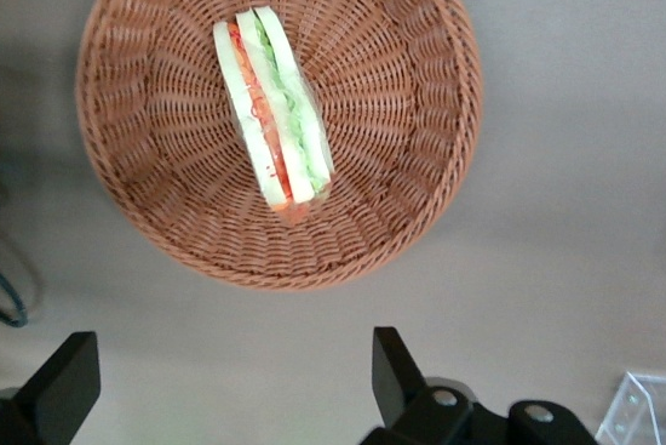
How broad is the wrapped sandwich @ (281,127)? 5.2 centimetres.
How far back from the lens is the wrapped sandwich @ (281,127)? 29.4 centimetres.
